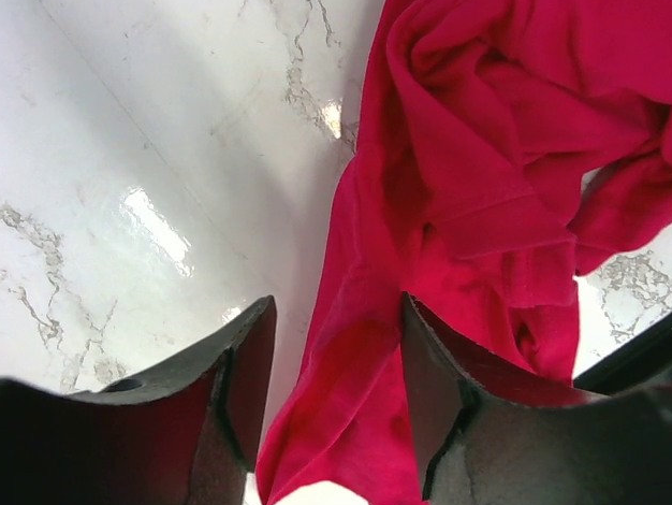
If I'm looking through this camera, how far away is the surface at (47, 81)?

About 15.0 centimetres

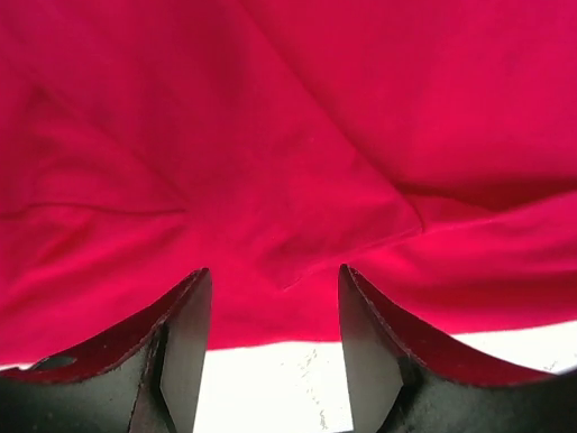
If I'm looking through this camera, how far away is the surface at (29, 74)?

About 13.9 centimetres

